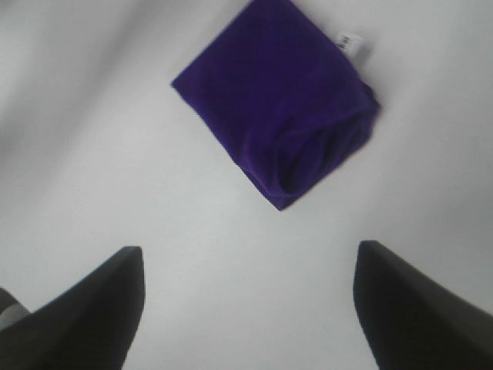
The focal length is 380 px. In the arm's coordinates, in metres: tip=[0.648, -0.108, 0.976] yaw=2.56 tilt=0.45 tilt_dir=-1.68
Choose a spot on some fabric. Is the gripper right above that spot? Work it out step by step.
Fabric: pixel (286, 104)
Where the gripper would land: (296, 216)
Gap right in the picture ≈ -0.007 m
Gap up in the picture ≈ 0.098 m
Picture right, in the arm's axes = (cos(yaw), sin(yaw)) = (cos(2.56), sin(2.56)) = (-0.836, 0.549)
Picture up, in the arm's axes = (-sin(yaw), cos(yaw)) = (-0.549, -0.836)
Move = gap right * picture right + gap up * picture up = -0.007 * (-0.836, 0.549) + 0.098 * (-0.549, -0.836) = (-0.048, -0.086) m
New position = tip + move = (0.648, -0.108) + (-0.048, -0.086) = (0.600, -0.194) m
Distance to move = sqrt((-0.048)^2 + (-0.086)^2) = 0.098 m
Lined up (within 0.02 m)? 0.098 >= 0.02, so no
